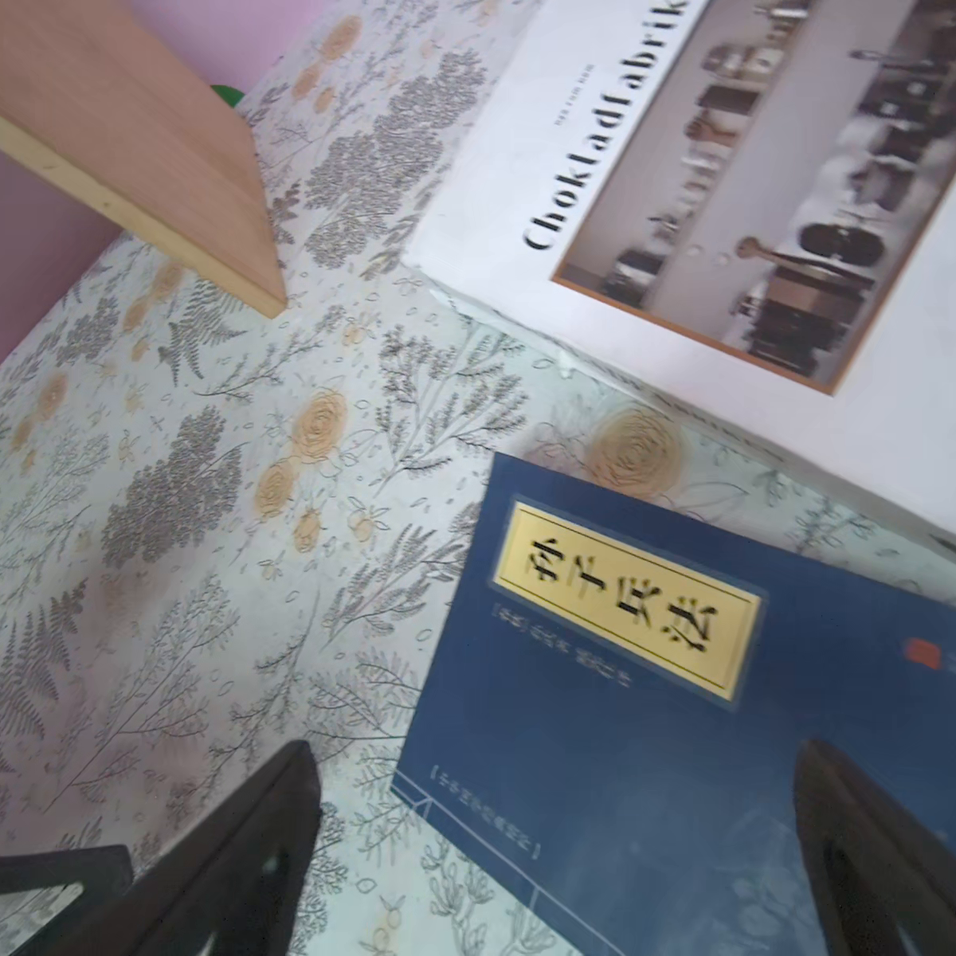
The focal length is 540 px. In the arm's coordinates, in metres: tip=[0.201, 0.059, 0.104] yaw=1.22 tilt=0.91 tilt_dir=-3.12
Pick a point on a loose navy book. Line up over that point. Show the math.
Loose navy book: pixel (754, 746)
Where the gripper would land: (666, 731)
Error right in the picture ≈ 0.026 m
Error up in the picture ≈ -0.003 m
Picture right, in the arm's axes = (cos(yaw), sin(yaw)) = (cos(1.22), sin(1.22)) = (0.344, 0.939)
Picture up, in the arm's axes = (-sin(yaw), cos(yaw)) = (-0.939, 0.344)
Move = error right × picture right + error up × picture up = 0.026 × (0.344, 0.939) + (-0.003) × (-0.939, 0.344) = (0.012, 0.023) m
New position = tip + move = (0.201, 0.059) + (0.012, 0.023) = (0.213, 0.082) m
Distance to move = √(0.012² + 0.023²) = 0.026 m
Lined up before moving (within 0.02 m)? 0.026 ≥ 0.02, so no
